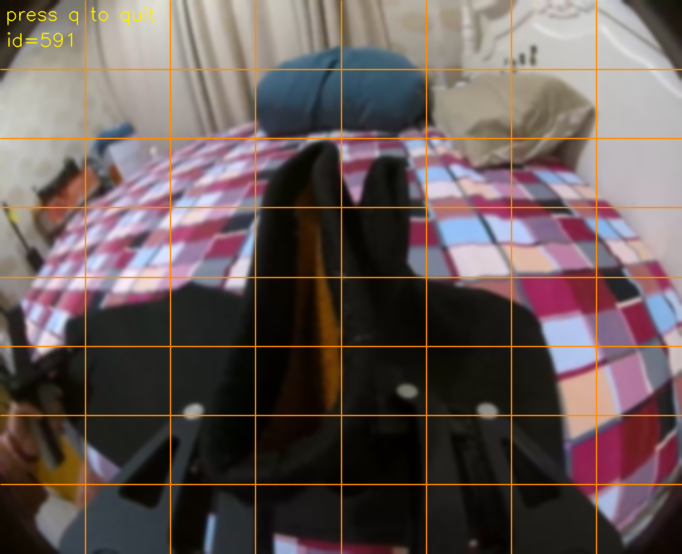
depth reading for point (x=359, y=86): 23.8 inches.
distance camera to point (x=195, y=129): 45.3 inches.
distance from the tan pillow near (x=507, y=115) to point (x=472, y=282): 17.0 inches.
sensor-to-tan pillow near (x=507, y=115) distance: 15.5 inches.
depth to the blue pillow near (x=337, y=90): 24.1 inches.
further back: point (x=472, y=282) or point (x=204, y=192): Point (x=204, y=192).
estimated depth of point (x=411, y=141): 23.0 inches.
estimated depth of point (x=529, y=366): 6.1 inches.
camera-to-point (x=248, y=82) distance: 42.5 inches.
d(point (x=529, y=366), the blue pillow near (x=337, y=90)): 30.4 inches.
